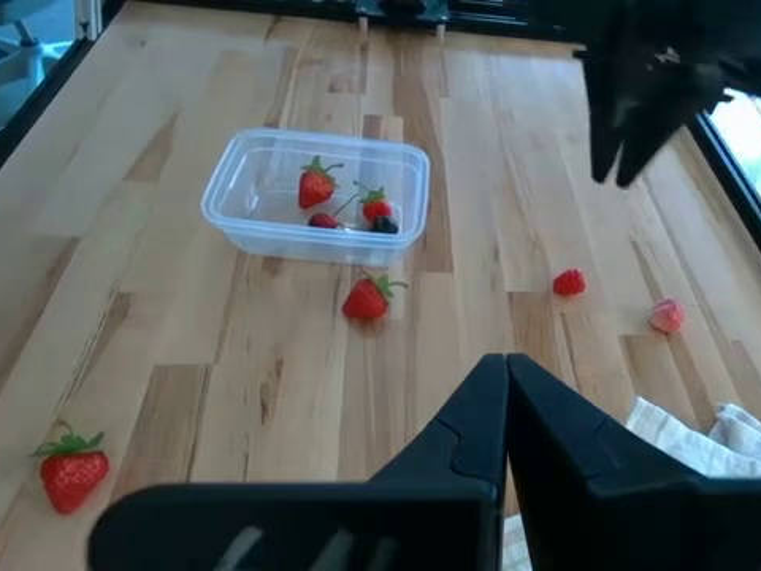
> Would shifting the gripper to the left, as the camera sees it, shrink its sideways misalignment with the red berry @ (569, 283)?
No.
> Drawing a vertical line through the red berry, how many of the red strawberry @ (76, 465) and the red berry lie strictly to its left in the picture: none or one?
One.
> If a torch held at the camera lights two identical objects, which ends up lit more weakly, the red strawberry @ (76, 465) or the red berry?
The red berry.
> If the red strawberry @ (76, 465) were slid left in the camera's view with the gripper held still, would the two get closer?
No.
